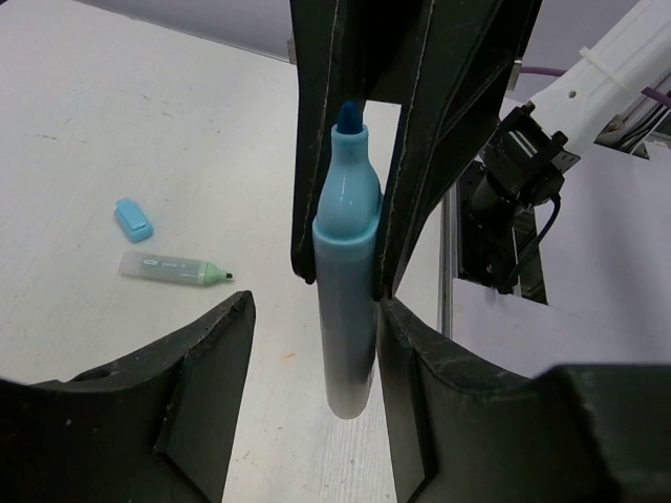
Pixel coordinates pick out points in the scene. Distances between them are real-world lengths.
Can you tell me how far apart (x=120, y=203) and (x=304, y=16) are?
0.381 m

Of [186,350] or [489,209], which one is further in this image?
[489,209]

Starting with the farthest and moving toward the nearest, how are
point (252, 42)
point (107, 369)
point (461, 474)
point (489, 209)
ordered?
point (252, 42)
point (489, 209)
point (107, 369)
point (461, 474)

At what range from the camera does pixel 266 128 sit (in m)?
0.541

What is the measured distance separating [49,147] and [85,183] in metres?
0.070

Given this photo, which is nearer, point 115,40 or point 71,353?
point 71,353

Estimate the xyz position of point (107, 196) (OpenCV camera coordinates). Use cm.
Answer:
(-23.4, -6.2, 43.4)

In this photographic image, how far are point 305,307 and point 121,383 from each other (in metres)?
0.342

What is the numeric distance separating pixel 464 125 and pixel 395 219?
59 millimetres

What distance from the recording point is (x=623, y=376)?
33mm

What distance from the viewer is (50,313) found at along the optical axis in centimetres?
35.6

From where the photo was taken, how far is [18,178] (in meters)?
0.424

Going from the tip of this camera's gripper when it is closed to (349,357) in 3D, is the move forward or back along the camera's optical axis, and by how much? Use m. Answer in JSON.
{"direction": "back", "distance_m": 0.031}

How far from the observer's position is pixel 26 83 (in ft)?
1.646

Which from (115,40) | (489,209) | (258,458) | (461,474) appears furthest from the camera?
(115,40)

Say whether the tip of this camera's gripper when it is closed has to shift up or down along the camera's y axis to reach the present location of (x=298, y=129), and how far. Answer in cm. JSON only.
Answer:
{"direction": "up", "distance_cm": 4.6}

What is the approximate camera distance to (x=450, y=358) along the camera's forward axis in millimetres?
85

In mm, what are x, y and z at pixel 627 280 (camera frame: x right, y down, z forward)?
(387, 32, 525)

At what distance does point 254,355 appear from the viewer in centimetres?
37.2

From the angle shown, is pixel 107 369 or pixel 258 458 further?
pixel 258 458

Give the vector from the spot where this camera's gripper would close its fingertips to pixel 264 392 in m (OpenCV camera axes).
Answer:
(-0.049, 0.102, 0.207)

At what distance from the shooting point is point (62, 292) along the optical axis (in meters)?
0.368

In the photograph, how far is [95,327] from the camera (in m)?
0.357

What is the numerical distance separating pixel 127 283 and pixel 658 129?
86.7cm

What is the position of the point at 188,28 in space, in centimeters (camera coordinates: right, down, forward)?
(-22.8, -37.1, 66.7)

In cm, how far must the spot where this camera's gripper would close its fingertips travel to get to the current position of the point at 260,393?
23.6

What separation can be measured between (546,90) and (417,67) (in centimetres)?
37.4
